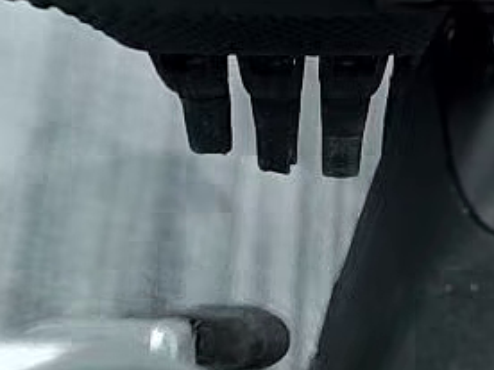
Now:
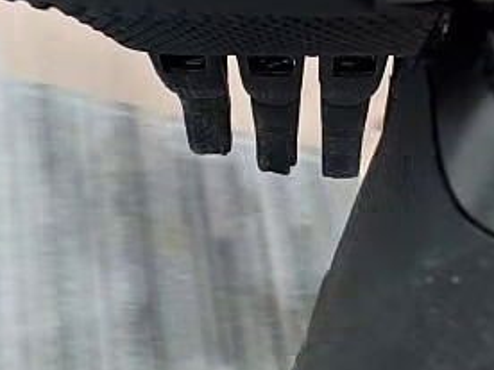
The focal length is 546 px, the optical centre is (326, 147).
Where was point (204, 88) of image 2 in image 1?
on the gripper
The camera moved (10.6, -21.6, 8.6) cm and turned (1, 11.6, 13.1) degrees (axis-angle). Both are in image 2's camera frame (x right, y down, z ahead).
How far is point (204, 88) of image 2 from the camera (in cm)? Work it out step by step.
Same point in image 1: it moves with the camera, so can't triangulate
Depth ≈ 12.8 cm
